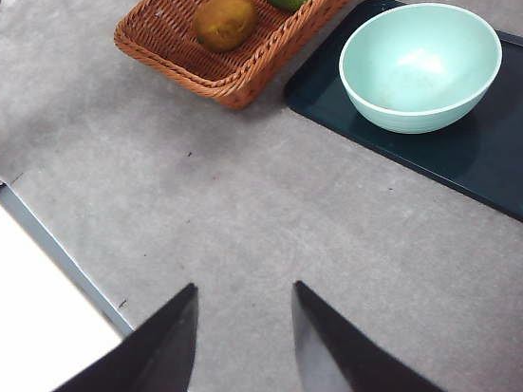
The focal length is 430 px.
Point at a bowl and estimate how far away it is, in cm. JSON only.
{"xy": [418, 66], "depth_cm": 39.4}
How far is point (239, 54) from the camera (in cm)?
47.5
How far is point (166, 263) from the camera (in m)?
0.382
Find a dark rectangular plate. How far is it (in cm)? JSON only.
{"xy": [485, 157], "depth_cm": 34.4}
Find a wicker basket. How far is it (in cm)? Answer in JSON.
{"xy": [154, 33], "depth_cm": 50.3}
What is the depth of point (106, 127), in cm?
49.4
